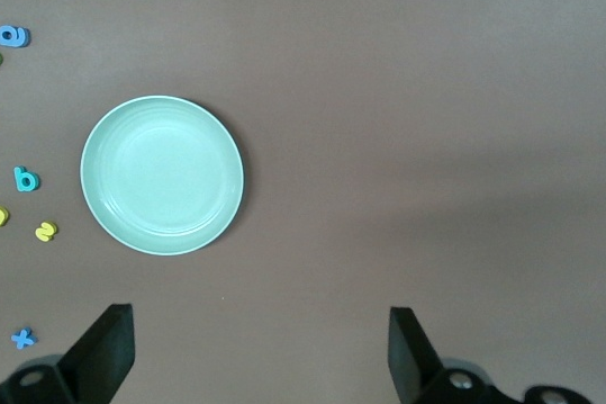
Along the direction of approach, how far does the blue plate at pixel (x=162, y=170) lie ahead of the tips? Something like 38.7 cm.
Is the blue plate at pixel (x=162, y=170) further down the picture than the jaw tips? No.
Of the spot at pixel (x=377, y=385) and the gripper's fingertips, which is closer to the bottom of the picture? The spot at pixel (x=377, y=385) is nearer the bottom of the picture than the gripper's fingertips.
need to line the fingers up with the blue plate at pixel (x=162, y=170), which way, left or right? Left for the blue plate at pixel (x=162, y=170).
